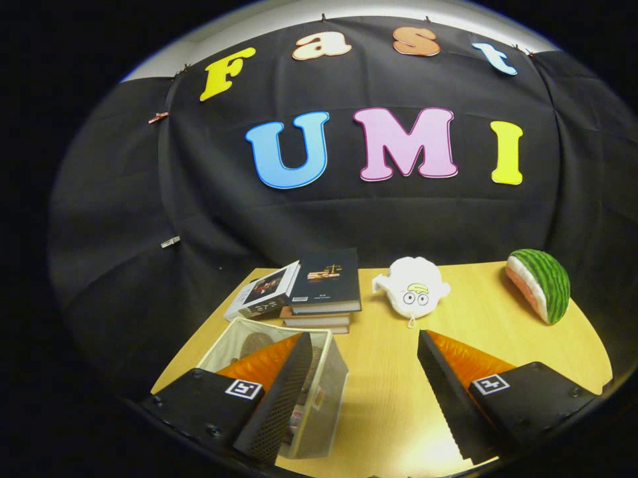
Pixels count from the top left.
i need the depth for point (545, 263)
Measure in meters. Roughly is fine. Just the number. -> 0.32
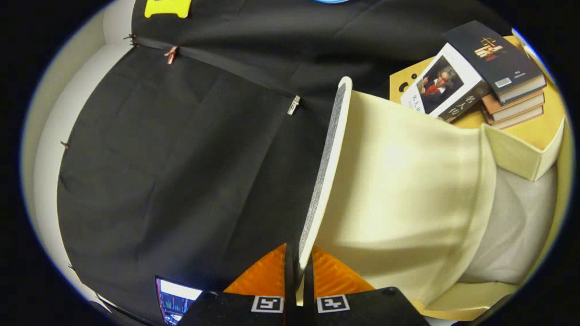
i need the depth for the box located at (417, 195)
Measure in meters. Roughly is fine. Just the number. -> 0.16
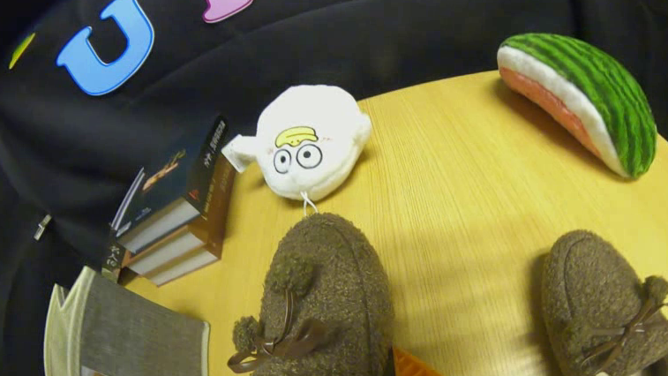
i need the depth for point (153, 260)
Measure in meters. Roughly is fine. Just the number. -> 0.35
